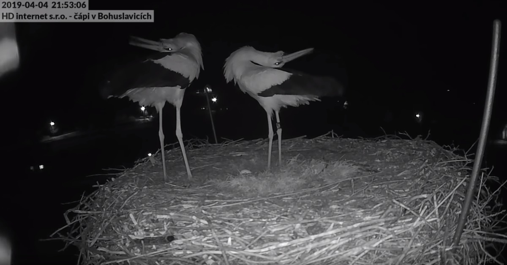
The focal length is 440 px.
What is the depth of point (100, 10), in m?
2.852
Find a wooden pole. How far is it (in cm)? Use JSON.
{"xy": [483, 131], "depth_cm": 210.1}
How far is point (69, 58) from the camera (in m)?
2.995
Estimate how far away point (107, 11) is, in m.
2.866
